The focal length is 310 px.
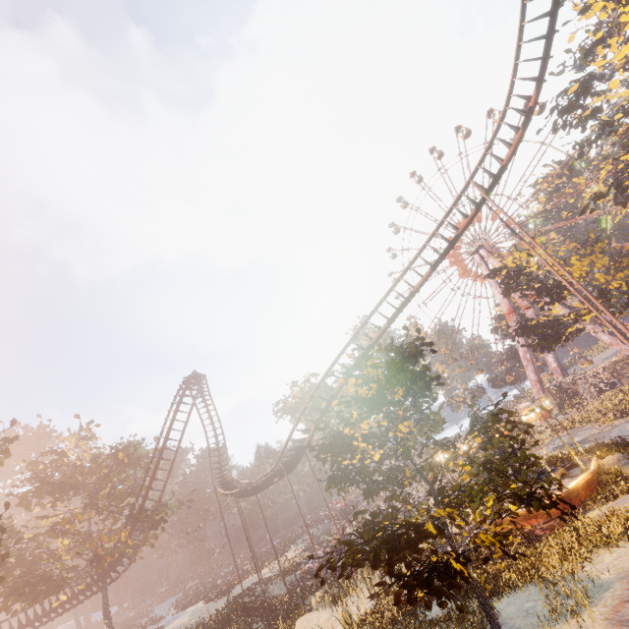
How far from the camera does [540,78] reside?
17.2 m

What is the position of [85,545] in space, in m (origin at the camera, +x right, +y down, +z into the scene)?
(-23.37, 23.57, 32.03)

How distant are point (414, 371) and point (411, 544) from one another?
336cm

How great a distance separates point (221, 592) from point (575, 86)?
220ft

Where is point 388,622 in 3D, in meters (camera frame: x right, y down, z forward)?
(3.21, 13.32, 13.59)

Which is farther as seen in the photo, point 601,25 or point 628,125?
point 628,125

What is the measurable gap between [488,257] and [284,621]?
52751 millimetres

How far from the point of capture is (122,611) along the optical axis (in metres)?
77.2

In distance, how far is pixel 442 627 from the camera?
9.73 metres

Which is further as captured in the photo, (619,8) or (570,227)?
(570,227)

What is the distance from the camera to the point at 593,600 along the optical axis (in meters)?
8.22

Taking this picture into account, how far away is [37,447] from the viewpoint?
2584 inches

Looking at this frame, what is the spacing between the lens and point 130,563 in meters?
29.2

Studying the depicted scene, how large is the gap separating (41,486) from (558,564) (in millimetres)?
38361

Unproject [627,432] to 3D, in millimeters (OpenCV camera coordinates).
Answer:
(25085, 9491, 25203)

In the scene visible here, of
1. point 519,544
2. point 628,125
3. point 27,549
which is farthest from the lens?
point 628,125

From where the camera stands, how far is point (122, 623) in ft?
180

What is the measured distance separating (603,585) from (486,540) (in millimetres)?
6666

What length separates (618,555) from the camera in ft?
30.6

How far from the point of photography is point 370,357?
8289 mm

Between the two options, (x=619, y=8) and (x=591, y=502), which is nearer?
(x=591, y=502)

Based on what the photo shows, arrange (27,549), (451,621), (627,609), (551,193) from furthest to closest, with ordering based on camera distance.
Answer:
(551,193), (27,549), (451,621), (627,609)

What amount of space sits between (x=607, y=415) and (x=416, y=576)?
39.2 metres
